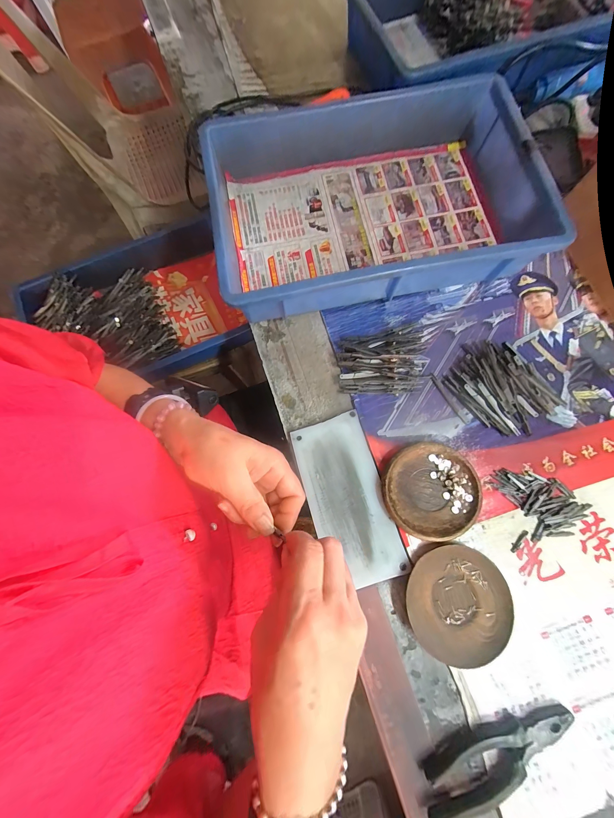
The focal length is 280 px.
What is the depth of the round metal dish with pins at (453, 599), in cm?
31.2
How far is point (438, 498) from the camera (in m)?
0.331
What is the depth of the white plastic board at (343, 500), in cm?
34.2
